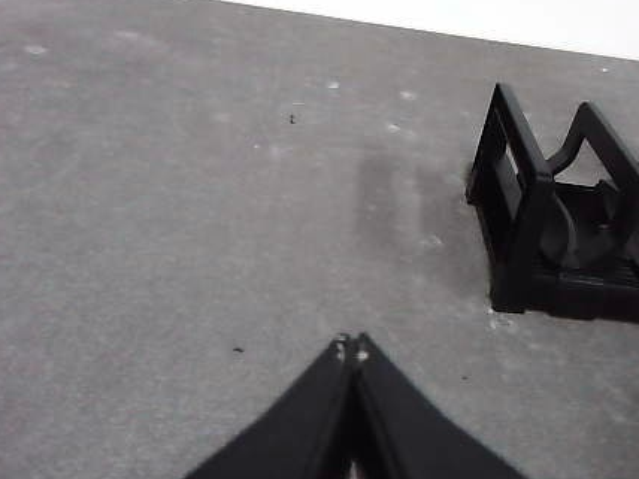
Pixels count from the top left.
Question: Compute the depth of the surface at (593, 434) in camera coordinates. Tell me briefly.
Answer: 27.9 cm from the camera.

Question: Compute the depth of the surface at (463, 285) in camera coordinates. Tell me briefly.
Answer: 35.4 cm from the camera.

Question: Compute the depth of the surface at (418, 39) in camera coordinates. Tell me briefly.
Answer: 69.7 cm from the camera.

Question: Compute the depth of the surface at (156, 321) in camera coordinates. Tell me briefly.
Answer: 30.5 cm from the camera.

